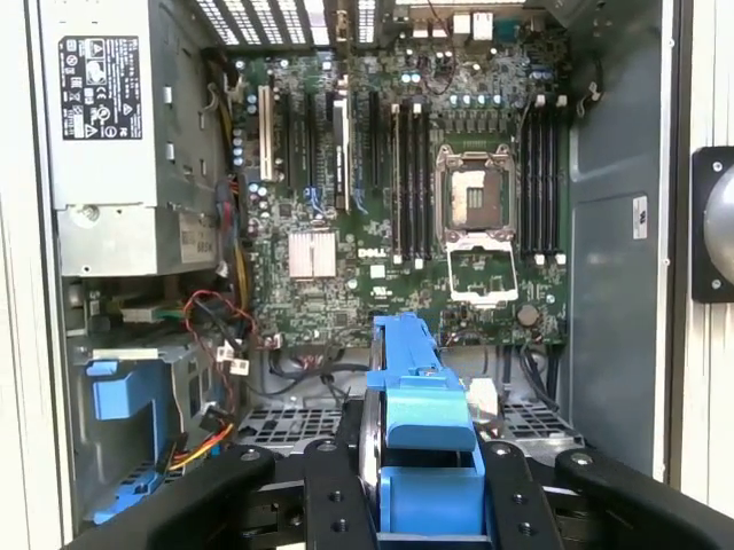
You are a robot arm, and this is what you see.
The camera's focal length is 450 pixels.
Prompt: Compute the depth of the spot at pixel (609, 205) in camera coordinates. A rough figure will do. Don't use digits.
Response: Thirty-seven centimetres.

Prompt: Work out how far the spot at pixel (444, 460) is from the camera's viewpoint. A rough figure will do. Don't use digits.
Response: Ten centimetres.

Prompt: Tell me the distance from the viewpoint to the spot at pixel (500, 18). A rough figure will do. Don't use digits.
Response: Forty-one centimetres.

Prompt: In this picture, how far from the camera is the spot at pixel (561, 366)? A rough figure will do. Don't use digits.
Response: Forty-six centimetres.

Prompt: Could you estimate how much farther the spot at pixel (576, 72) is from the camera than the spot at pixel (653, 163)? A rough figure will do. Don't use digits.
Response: Eleven centimetres.

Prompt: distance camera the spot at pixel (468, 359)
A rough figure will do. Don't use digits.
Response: Forty-six centimetres.

